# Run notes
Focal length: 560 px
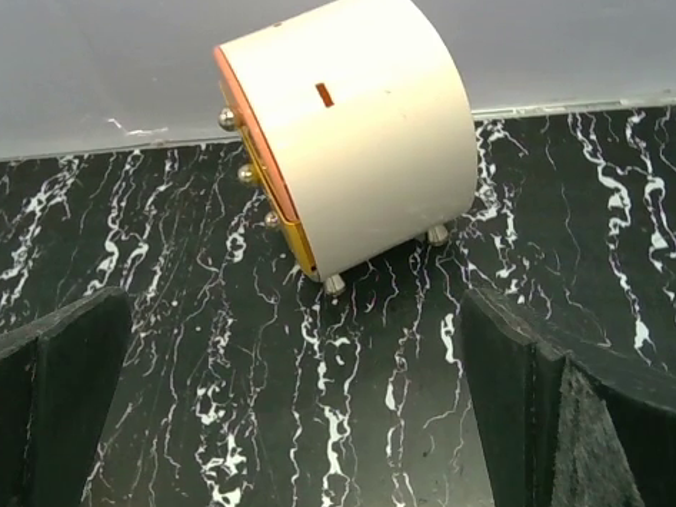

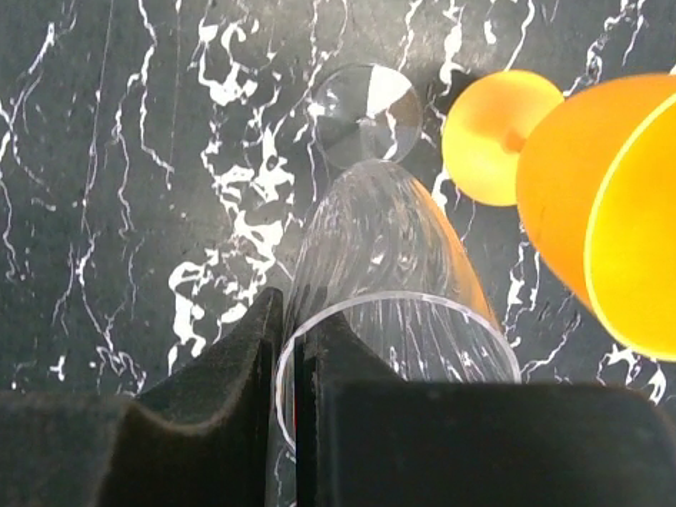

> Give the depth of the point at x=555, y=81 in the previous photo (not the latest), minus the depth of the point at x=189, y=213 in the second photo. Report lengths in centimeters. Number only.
38.6
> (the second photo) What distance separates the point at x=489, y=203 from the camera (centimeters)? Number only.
32.2
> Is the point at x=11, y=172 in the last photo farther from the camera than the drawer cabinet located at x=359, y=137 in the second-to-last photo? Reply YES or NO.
NO
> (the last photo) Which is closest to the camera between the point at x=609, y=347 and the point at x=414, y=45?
point at x=414, y=45
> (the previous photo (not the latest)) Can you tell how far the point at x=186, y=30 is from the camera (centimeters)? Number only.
67.8
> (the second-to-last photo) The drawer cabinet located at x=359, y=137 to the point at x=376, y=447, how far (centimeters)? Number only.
28.0
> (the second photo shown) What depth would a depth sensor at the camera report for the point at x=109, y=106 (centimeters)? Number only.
28.9
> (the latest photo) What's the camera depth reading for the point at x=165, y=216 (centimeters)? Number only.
31.1
